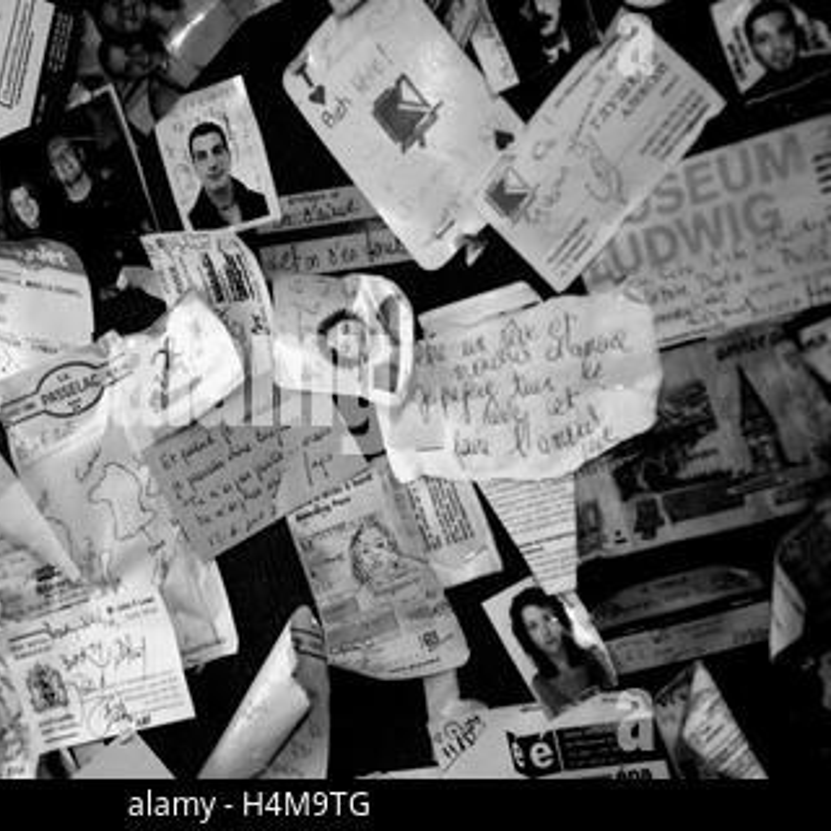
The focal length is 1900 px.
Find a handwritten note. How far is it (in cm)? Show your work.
Position in the image: (528, 393)
Edges: (385, 440), (655, 349)
Span in pixels = √((655 − 385)² + (440 − 349)²) = 285 px
Physical span ≈ 8.8 cm
Distance = focal length × physical span / span in pixels = 1900 × 8.8 / 285 = 58.7 cm
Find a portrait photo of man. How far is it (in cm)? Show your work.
Position in the image: (219, 183)
Edges: (201, 123), (235, 224)
Span in pixels = √((235 − 201)² + (224 − 123)²) = 107 px
Physical span ≈ 3.5 cm
Distance = focal length × physical span / span in pixels = 1900 × 3.5 / 107 = 62.1 cm
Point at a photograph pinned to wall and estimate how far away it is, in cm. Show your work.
Position in the image: (216, 159)
Edges: (201, 92), (235, 229)
Span in pixels = √((235 − 201)² + (229 − 92)²) = 141 px
Physical span ≈ 4.6 cm
Distance = focal length × physical span / span in pixels = 1900 × 4.6 / 141 = 62.0 cm
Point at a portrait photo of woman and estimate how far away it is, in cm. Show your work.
Position in the image: (557, 653)
Edges: (520, 593), (585, 697)
Span in pixels = √((585 − 520)² + (697 − 593)²) = 123 px
Physical span ≈ 3.8 cm
Distance = focal length × physical span / span in pixels = 1900 × 3.8 / 123 = 58.7 cm
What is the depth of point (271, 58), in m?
0.606
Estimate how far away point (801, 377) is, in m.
0.555
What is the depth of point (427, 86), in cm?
58.4
